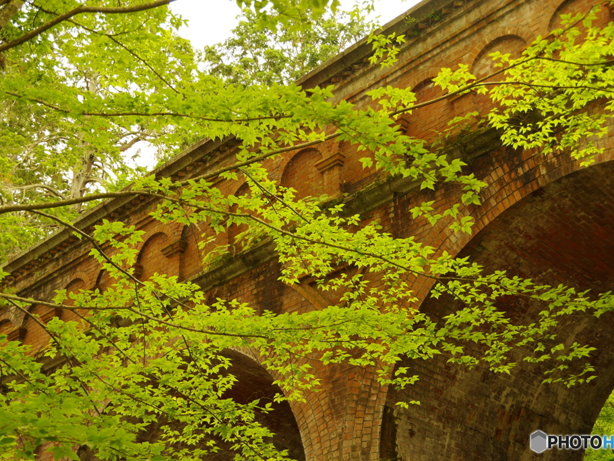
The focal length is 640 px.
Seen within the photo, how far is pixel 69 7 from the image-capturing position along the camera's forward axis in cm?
541

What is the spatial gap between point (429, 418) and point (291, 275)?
2275mm

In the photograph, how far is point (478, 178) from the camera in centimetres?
700

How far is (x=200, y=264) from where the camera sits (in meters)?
10.2

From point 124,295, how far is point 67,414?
201cm

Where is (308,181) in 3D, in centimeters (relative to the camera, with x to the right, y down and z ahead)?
(2, -69, 902)

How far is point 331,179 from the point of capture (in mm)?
8596

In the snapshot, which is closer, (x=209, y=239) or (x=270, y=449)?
(x=270, y=449)

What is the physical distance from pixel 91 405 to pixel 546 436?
5.90 m

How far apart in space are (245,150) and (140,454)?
242 cm

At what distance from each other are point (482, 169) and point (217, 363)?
16.3 ft

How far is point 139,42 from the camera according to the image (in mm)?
5418

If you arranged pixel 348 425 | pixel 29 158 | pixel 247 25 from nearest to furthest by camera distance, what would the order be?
pixel 348 425
pixel 29 158
pixel 247 25

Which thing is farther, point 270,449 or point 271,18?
point 270,449

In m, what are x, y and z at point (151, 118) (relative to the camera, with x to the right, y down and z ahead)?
(-1.17, -0.84, 4.81)

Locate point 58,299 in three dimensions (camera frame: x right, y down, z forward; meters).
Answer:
(-2.37, 0.66, 6.11)

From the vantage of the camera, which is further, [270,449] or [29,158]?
[29,158]

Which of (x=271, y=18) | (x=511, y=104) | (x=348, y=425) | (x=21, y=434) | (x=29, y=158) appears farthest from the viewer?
(x=29, y=158)

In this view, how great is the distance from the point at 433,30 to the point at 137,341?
20.1 feet

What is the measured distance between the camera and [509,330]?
6.25 meters

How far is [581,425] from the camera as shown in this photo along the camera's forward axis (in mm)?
9046

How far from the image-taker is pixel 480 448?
25.7ft

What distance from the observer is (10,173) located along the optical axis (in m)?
16.5
